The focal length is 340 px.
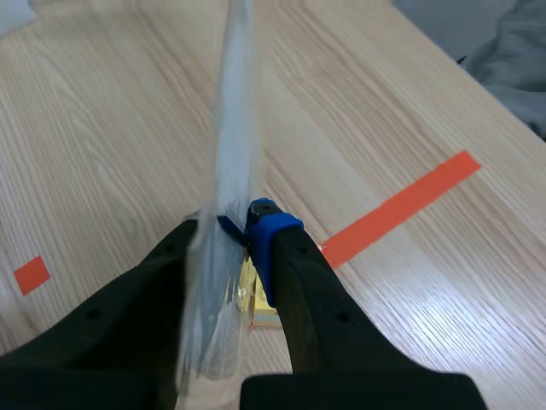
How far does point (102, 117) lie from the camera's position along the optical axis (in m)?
0.288

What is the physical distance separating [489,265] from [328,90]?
0.193m

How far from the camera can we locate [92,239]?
0.804 ft

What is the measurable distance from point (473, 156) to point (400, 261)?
0.378 ft

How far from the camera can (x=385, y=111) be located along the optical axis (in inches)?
11.54

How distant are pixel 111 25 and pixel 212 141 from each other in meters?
0.180

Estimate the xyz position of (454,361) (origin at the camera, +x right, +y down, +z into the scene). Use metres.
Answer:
(0.115, 0.103, 0.215)

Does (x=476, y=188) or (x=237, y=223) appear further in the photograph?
(x=476, y=188)

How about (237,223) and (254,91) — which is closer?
(237,223)

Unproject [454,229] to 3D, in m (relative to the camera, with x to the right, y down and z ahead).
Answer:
(0.133, 0.020, 0.251)

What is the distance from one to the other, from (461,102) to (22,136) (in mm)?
385

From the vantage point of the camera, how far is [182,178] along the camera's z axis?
26.6cm

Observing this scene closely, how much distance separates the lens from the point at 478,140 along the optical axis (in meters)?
0.282

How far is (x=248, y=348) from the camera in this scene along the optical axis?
21.8cm

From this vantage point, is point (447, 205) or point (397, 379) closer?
point (397, 379)

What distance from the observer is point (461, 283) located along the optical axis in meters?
0.236

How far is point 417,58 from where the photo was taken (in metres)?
0.318

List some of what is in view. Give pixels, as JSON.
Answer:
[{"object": "white leaf-shaped laminated card", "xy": [230, 170]}, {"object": "small yellow block", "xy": [256, 299]}]
